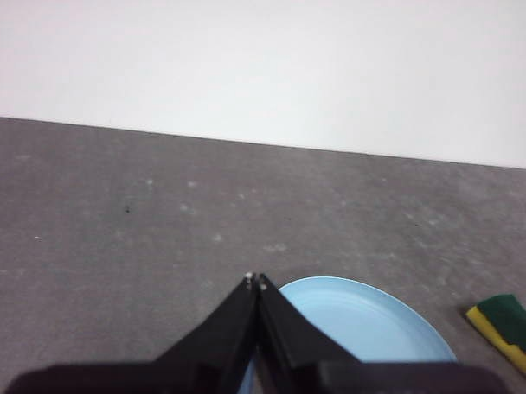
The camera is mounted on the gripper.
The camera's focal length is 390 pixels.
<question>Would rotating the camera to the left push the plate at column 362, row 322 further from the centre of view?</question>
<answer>yes</answer>
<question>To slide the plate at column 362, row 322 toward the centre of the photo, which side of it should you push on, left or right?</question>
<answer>right</answer>
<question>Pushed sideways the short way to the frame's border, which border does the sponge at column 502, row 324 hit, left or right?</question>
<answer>right</answer>
